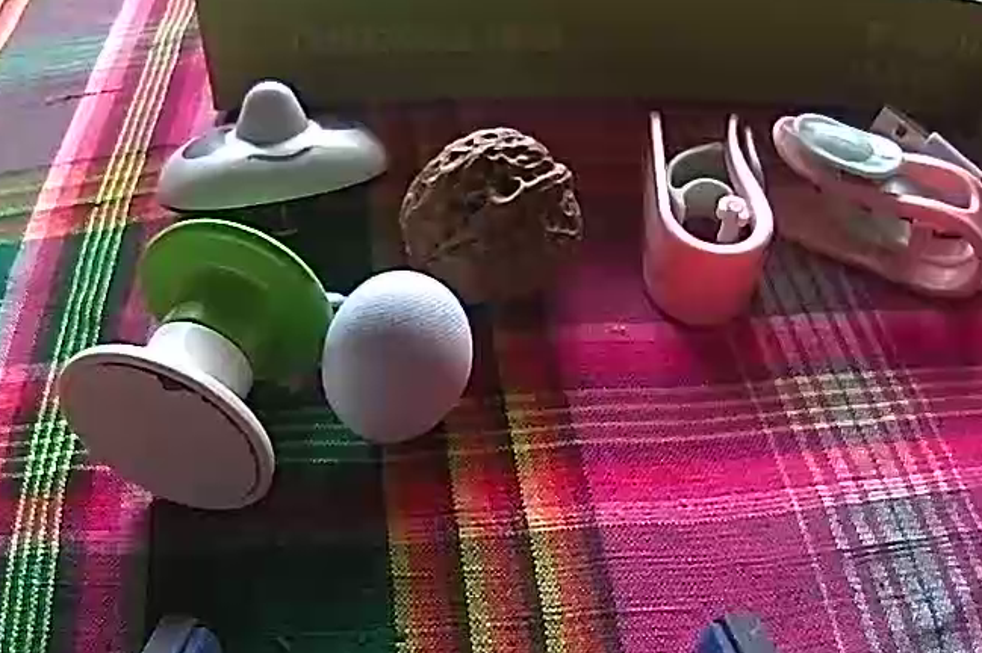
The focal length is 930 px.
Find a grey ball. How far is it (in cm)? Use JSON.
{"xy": [397, 355], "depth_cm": 13.9}
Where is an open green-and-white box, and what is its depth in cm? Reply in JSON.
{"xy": [610, 8], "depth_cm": 18.8}
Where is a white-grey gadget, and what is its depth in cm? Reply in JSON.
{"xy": [277, 150], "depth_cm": 16.2}
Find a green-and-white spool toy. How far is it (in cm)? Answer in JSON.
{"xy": [195, 363], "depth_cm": 12.5}
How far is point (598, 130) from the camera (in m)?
0.202
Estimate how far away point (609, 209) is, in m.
0.184
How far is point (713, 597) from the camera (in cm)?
13.0
